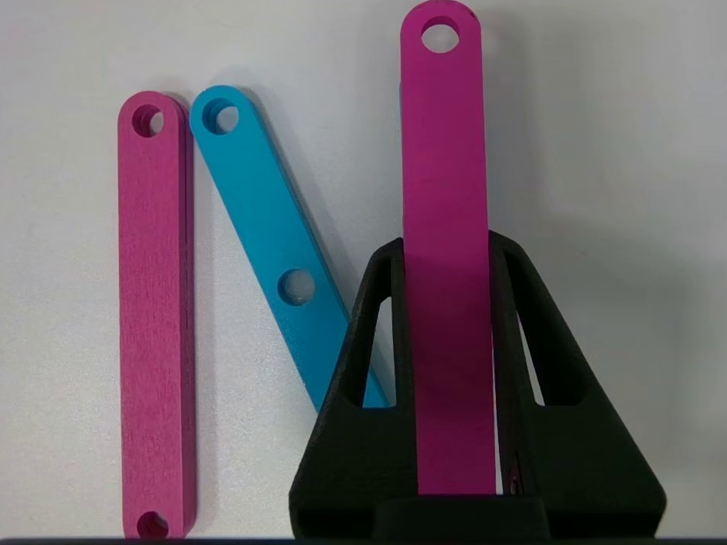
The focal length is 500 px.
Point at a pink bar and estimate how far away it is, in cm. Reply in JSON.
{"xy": [441, 145], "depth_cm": 11.8}
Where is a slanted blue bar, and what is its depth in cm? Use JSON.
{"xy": [261, 222], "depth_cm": 13.5}
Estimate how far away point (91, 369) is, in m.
0.14
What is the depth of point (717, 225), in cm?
13.1
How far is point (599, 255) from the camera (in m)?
0.13
